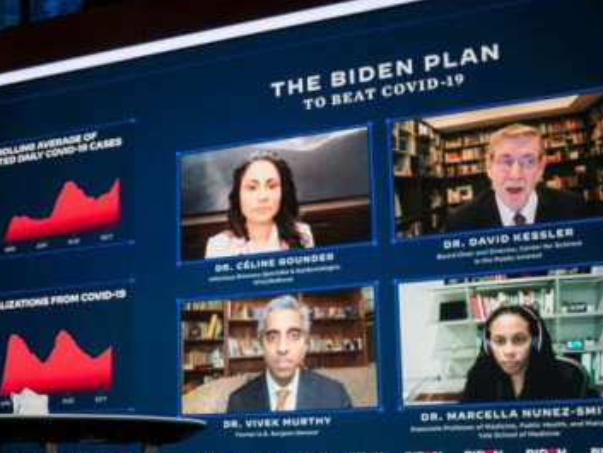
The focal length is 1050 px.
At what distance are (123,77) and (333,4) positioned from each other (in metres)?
1.48

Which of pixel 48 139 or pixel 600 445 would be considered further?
pixel 48 139

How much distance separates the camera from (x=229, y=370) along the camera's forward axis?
20.6ft

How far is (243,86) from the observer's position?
6654 millimetres

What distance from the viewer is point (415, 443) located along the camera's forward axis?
5801 mm

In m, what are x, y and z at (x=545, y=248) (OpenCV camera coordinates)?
(1.28, 0.12, 5.73)

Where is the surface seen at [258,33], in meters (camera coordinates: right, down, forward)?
(-0.27, -1.21, 6.68)

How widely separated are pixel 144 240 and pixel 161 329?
592 millimetres

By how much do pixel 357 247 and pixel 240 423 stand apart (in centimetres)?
126

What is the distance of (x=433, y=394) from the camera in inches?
228

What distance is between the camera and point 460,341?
5799 mm

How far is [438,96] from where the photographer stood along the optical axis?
6179 mm

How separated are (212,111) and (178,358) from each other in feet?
5.17

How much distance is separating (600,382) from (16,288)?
3741 millimetres

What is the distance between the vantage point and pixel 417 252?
19.6 ft

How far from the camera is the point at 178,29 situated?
6.92 metres

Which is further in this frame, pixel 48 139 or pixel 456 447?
pixel 48 139

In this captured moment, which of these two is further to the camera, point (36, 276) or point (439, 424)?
point (36, 276)

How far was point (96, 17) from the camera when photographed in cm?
716

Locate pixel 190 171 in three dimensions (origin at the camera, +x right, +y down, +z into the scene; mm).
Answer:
(-705, -348, 6645)

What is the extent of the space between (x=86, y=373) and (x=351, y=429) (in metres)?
1.80
